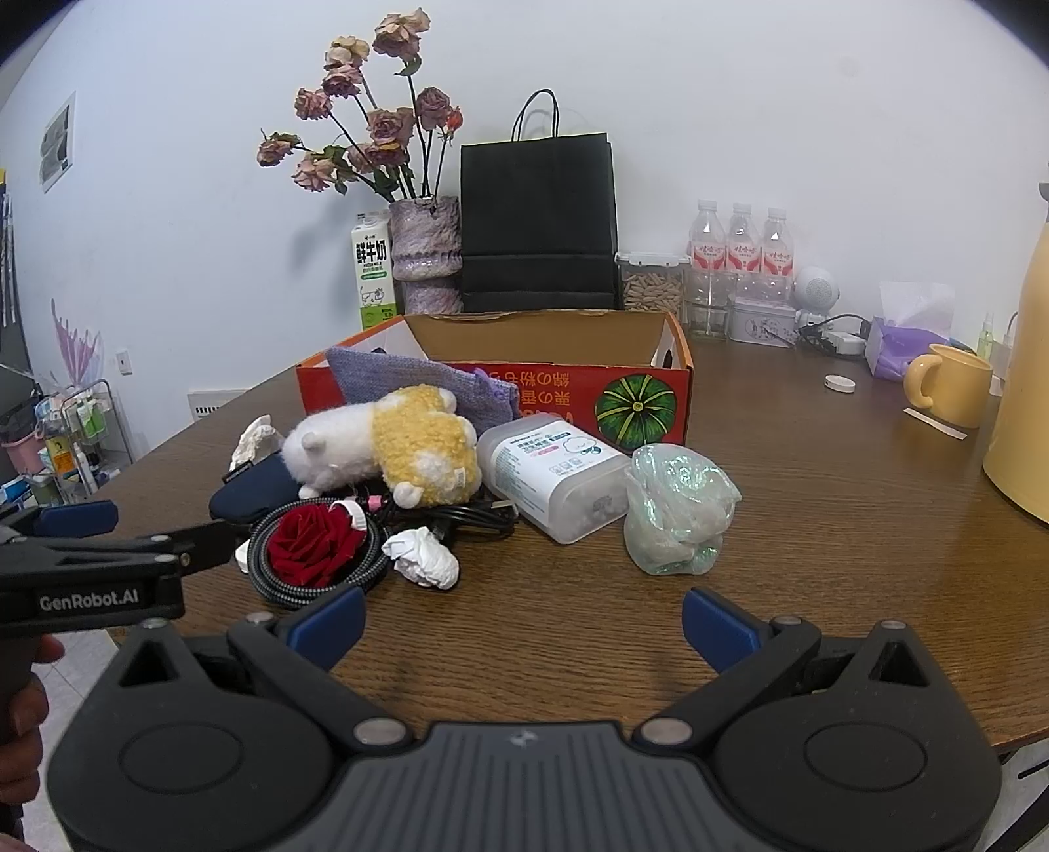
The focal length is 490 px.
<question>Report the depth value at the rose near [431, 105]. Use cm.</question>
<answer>~58.0 centimeters</answer>
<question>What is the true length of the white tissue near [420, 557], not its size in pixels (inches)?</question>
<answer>~1.5 inches</answer>
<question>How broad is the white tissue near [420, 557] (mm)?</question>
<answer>~25 millimeters</answer>
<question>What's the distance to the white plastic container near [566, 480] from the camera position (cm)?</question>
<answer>~26.1 centimeters</answer>
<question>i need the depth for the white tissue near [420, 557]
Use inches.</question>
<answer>~9.3 inches</answer>
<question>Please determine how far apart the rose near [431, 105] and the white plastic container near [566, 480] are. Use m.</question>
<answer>~0.671 meters</answer>
